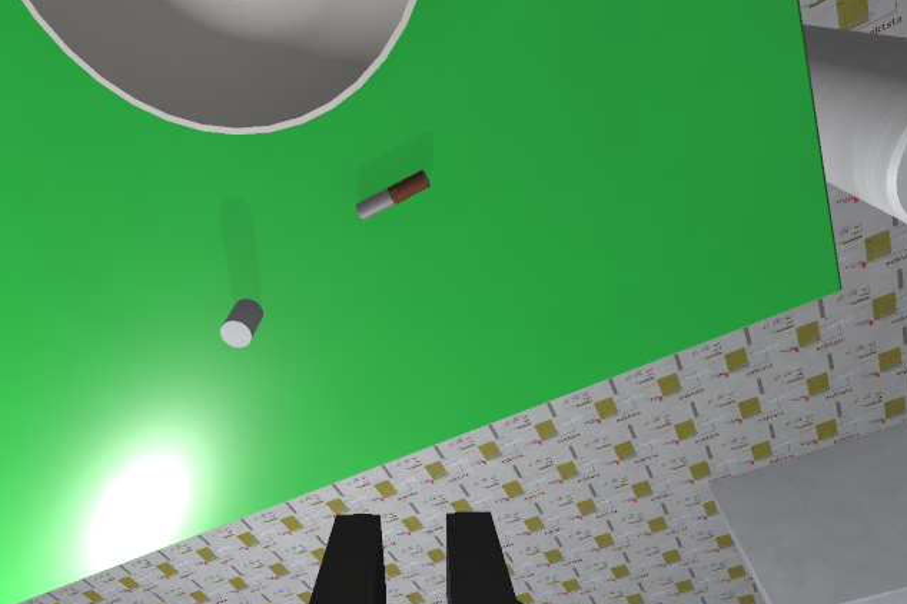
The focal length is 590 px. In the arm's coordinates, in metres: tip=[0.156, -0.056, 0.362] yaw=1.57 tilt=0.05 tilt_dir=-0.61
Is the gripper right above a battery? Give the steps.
Battery: at (392, 195)
Spot straight below the gripper: (428, 164)
Offset right in the image ≈ -0.021 m
Offset up in the image ≈ -0.014 m
Image right, in the arm's axes = (cos(yaw), sin(yaw)) = (cos(1.57), sin(1.57)) = (0.001, 1.000)
Image up, in the arm's axes = (-sin(yaw), cos(yaw)) = (-1.000, 0.001)
Move = offset right × image right + offset up × image up = -0.021 × (0.001, 1.000) + (-0.014) × (-1.000, 0.001) = (0.014, -0.021) m
Goal = tip + move = (0.156, -0.056) + (0.014, -0.021) = (0.170, -0.077) m
Length of the move = √(0.014² + (-0.021)²) = 0.025 m
Lined up (within 0.02 m)? 0.025 ≥ 0.02, so no
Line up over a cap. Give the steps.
Cap: at (242, 322)
Spot straight below the gripper: (428, 164)
Offset right in the image ≈ -0.116 m
Offset up in the image ≈ -0.085 m
Image right, in the arm's axes = (cos(yaw), sin(yaw)) = (cos(1.57), sin(1.57)) = (0.001, 1.000)
Image up, in the arm's axes = (-sin(yaw), cos(yaw)) = (-1.000, 0.001)
Move = offset right × image right + offset up × image up = -0.116 × (0.001, 1.000) + (-0.085) × (-1.000, 0.001) = (0.085, -0.116) m
Goal = tip + move = (0.156, -0.056) + (0.085, -0.116) = (0.241, -0.172) m
Length of the move = √(0.085² + (-0.116)²) = 0.144 m
Lined up already (within 0.02 m)? 0.144 ≥ 0.02, so no
